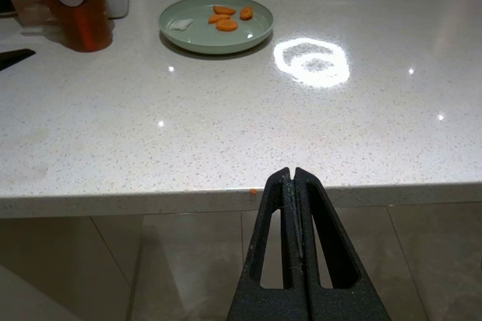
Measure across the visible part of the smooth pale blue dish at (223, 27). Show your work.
Actual size ≈ 18.9 cm
Edge pixels: (159, 27), (272, 27)
Apparent size = 272 - 159 = 113 px
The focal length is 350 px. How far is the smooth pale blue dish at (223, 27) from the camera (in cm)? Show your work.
Depth = focal length × actual size / apparent size = 350 × 18.9 / 113 = 58.5 cm
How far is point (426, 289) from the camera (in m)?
1.244
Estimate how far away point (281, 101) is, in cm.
49.5
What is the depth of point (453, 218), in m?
1.447
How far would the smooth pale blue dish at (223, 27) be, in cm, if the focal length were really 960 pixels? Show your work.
Depth = focal length × actual size / apparent size = 960 × 18.9 / 113 = 160.6 cm
